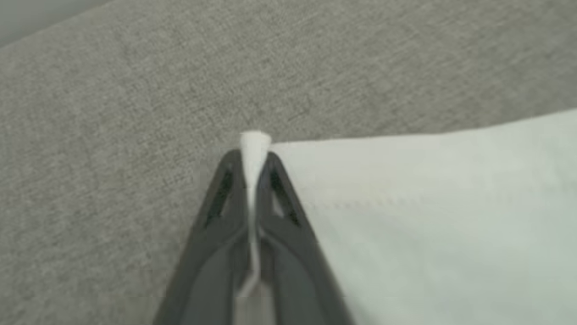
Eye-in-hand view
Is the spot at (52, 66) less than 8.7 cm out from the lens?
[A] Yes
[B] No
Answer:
[B] No
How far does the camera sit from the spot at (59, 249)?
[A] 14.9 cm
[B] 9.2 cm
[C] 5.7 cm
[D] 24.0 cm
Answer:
[B] 9.2 cm
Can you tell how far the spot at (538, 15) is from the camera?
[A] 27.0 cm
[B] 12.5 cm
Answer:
[B] 12.5 cm
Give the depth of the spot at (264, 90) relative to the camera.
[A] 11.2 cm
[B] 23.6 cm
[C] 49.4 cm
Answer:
[A] 11.2 cm
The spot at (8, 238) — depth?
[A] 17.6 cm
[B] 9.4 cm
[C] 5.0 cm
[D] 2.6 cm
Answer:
[B] 9.4 cm
